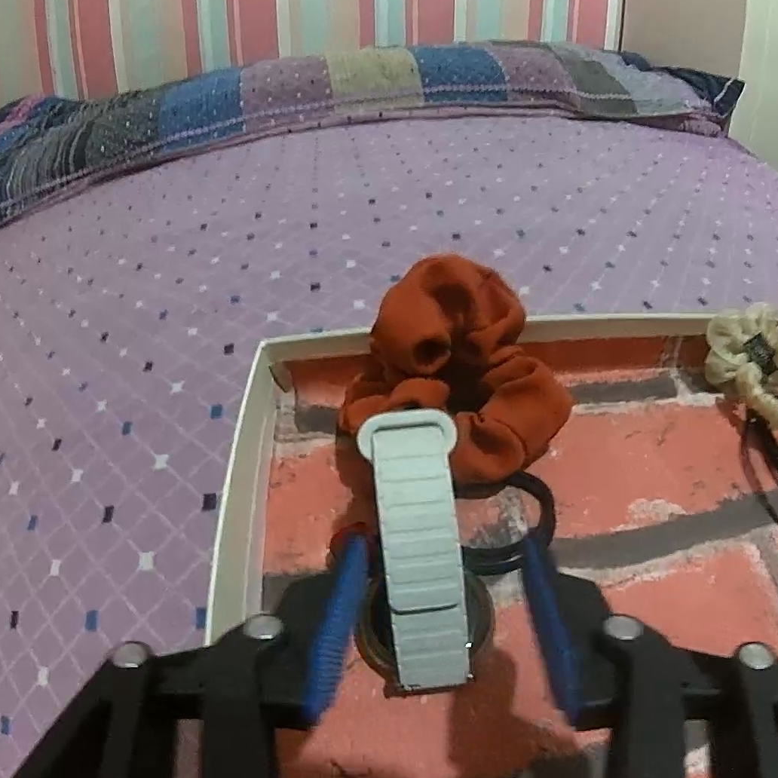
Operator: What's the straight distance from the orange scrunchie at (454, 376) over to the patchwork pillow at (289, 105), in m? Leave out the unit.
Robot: 0.750
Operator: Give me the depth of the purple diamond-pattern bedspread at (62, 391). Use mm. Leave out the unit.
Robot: 220
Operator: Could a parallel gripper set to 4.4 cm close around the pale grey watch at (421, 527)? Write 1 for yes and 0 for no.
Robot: 1
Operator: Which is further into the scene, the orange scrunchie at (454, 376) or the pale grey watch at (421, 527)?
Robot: orange scrunchie
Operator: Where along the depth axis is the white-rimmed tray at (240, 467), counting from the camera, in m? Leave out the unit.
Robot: 0.151
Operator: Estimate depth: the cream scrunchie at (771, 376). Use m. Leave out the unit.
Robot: 0.207
